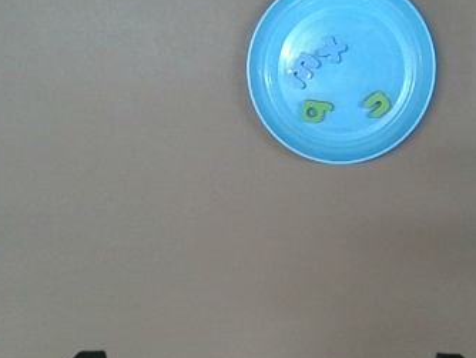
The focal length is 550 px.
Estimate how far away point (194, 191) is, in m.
0.64
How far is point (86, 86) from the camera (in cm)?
62.3
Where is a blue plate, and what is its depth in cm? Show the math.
Pixel: (339, 59)
Edge pixels: (248, 68), (435, 68)
Apparent size = 435 - 248 = 187 px
Physical size: about 19.9 cm
Distance from the camera = focal length * physical size / apparent size = 550 * 19.9 / 187 = 58.5 cm
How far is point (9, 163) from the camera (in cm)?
64.1
